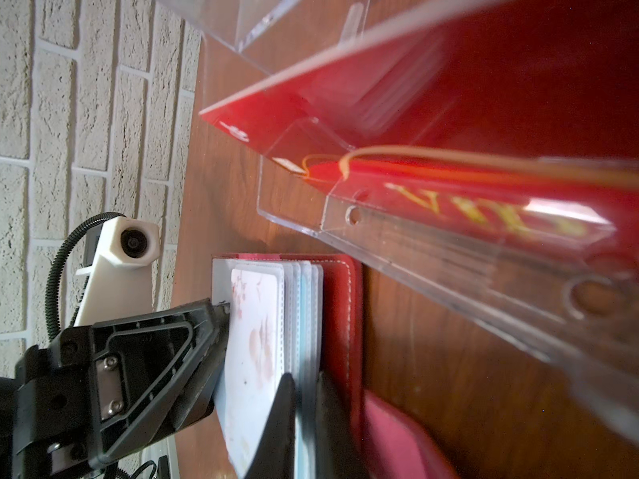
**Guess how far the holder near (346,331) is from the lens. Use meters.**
approx. 0.090 m

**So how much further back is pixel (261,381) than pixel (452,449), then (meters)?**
approx. 0.038 m

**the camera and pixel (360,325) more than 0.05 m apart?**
yes

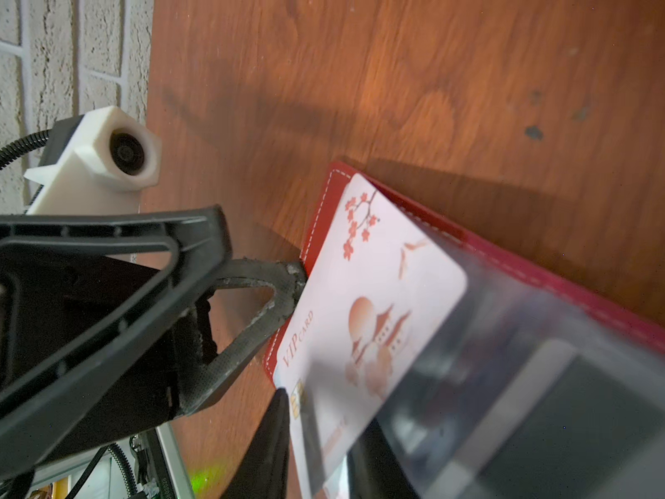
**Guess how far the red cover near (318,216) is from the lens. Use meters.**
approx. 0.120 m

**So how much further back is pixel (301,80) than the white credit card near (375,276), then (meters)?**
approx. 0.047 m

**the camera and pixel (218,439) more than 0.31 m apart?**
no

